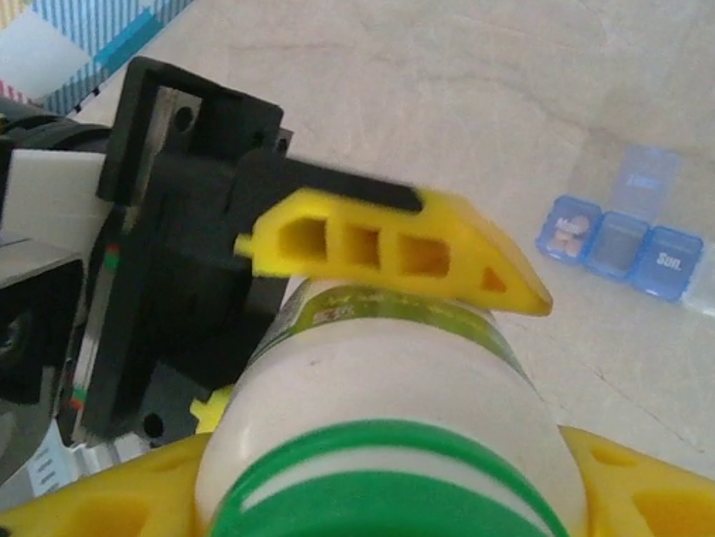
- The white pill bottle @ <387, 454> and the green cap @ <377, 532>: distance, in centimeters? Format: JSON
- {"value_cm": 0.9}
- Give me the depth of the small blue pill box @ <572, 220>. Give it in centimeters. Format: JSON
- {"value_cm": 34.3}
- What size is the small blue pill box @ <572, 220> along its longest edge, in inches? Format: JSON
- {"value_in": 1.6}
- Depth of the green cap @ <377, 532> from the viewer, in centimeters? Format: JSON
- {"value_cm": 4.7}
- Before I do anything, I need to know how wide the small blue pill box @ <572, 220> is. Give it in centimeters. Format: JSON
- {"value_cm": 2.7}
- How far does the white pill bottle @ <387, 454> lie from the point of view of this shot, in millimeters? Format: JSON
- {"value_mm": 55}
